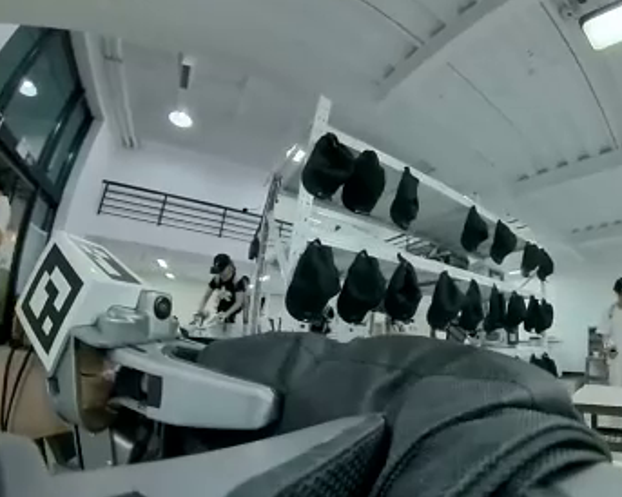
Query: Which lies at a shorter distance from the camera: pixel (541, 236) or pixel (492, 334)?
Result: Pixel (492, 334)
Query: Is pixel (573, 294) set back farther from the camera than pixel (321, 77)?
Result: Yes
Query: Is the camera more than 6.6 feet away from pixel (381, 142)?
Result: Yes
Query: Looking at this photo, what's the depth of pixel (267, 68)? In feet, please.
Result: 6.7 feet
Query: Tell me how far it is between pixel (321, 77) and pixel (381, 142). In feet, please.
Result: 2.8 feet
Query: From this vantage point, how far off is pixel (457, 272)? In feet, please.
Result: 3.8 feet
